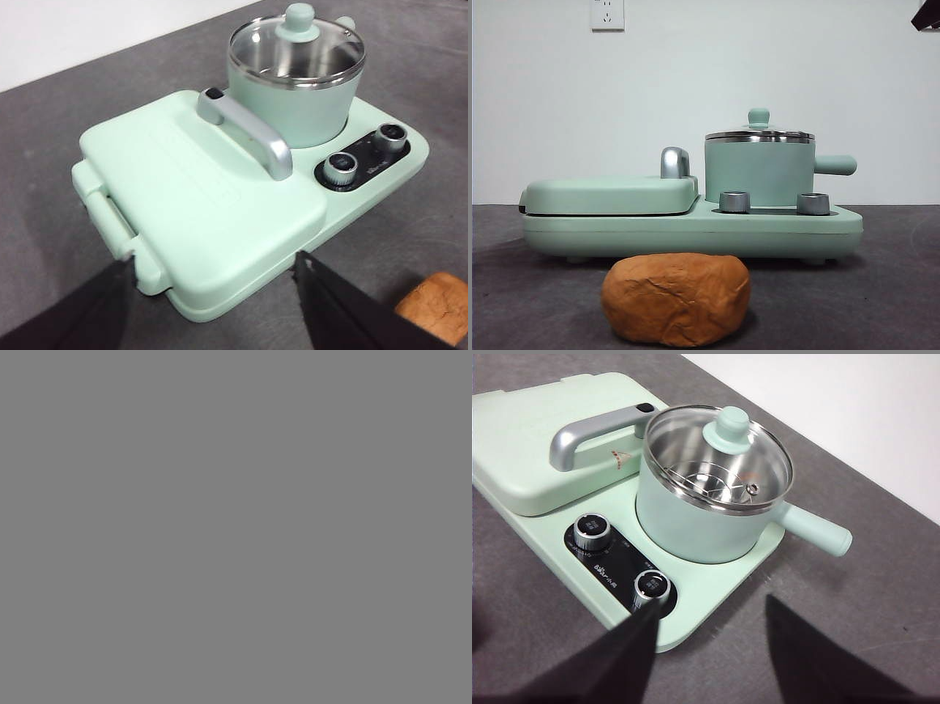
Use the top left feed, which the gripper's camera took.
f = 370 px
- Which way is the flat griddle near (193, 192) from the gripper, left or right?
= left
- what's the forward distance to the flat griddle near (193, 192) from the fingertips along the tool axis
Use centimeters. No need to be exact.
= 22
